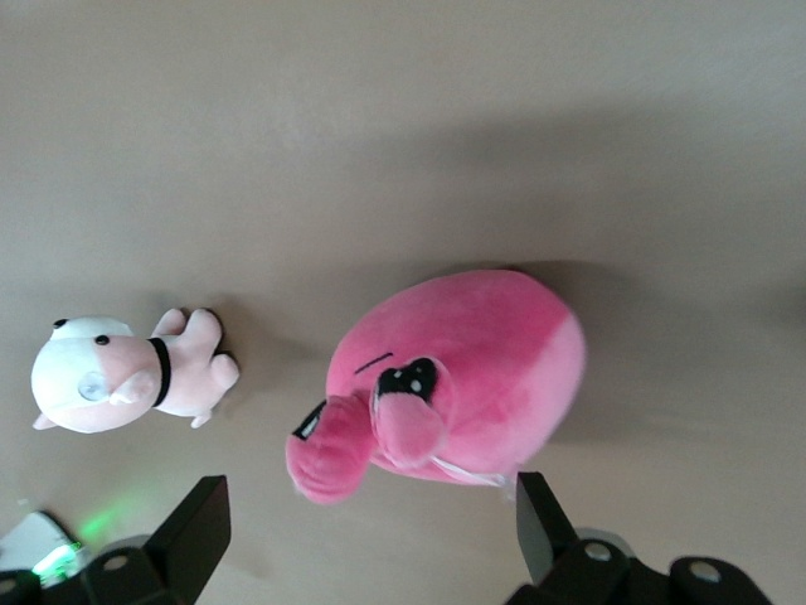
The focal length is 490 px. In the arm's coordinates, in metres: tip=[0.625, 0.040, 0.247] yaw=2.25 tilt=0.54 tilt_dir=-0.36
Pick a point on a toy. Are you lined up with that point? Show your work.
Toy: at (454, 378)
Going straight down, the gripper lands at: (500, 322)
Error right in the picture ~ -0.010 m
Error up in the picture ~ -0.015 m
Picture right, in the arm's axes = (cos(yaw), sin(yaw)) = (cos(2.25), sin(2.25)) = (-0.628, 0.778)
Picture up, in the arm's axes = (-sin(yaw), cos(yaw)) = (-0.778, -0.628)
Move = error right * picture right + error up * picture up = -0.010 * (-0.628, 0.778) + (-0.015) * (-0.778, -0.628) = (0.018, 0.002) m
Goal = tip + move = (0.625, 0.040) + (0.018, 0.002) = (0.643, 0.042) m
Distance to move = sqrt(0.018**2 + 0.002**2) = 0.018 m
Lined up (within 0.02 m)? 0.018 < 0.02, so yes
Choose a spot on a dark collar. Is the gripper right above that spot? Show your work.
Dark collar: at (165, 371)
Going straight down, the gripper lands at: (500, 322)
Error right in the picture ~ -0.350 m
Error up in the picture ~ -0.130 m
Picture right, in the arm's axes = (cos(yaw), sin(yaw)) = (cos(2.25), sin(2.25)) = (-0.628, 0.778)
Picture up, in the arm's axes = (-sin(yaw), cos(yaw)) = (-0.778, -0.628)
Move = error right * picture right + error up * picture up = -0.350 * (-0.628, 0.778) + (-0.130) * (-0.778, -0.628) = (0.321, -0.191) m
Goal = tip + move = (0.625, 0.040) + (0.321, -0.191) = (0.946, -0.151) m
Distance to move = sqrt(0.321**2 + (-0.191)**2) = 0.374 m
Lined up (within 0.02 m)? 0.374 >= 0.02, so no
